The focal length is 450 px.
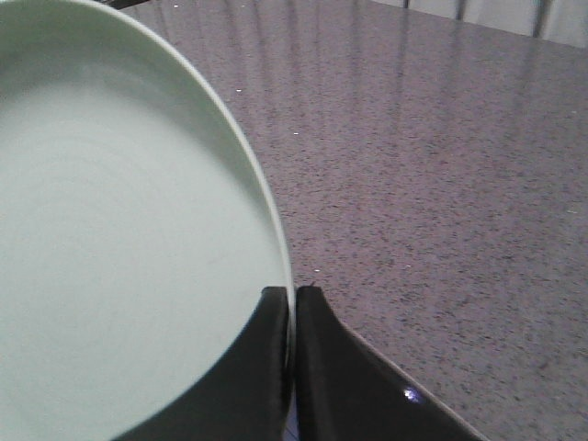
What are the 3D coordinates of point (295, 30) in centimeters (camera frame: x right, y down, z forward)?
(0.4, -31.9, 83.2)

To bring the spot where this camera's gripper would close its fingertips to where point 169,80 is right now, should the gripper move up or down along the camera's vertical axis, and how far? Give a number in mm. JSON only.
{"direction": "up", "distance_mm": 67}

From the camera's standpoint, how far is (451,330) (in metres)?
0.33

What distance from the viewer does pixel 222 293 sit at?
13.5cm

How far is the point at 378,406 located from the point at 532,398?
282 mm

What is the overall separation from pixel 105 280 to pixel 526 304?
314 millimetres

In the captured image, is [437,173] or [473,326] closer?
[473,326]

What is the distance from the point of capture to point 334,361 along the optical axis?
0.08 meters

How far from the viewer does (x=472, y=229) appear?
0.41 metres

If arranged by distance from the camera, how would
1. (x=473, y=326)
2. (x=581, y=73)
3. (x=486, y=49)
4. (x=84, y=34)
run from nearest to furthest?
(x=84, y=34) < (x=473, y=326) < (x=581, y=73) < (x=486, y=49)

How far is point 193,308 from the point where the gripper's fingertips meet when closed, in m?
0.04

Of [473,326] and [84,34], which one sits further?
[473,326]

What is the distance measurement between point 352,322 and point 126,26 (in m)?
0.27

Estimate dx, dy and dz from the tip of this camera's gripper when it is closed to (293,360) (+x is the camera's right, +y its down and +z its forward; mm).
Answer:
(0, 7, -12)

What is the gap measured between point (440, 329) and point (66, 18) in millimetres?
304

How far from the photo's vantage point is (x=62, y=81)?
0.482ft

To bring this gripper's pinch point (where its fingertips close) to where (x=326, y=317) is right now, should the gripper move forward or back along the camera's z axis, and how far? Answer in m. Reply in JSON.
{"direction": "back", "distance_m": 0.022}

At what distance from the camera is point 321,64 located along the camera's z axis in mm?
711

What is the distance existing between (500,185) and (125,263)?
16.06 inches

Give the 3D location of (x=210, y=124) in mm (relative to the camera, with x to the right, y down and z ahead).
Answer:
(-24, -24, 134)

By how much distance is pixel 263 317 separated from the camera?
96 millimetres

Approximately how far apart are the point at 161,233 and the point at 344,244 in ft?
0.92

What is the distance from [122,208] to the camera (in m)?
0.14

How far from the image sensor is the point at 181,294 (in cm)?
13.9

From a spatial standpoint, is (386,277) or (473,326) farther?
(386,277)

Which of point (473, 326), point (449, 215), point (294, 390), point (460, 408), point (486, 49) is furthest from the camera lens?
point (486, 49)

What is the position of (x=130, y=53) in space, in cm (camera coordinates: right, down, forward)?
(-4.8, -4.5, 13.4)
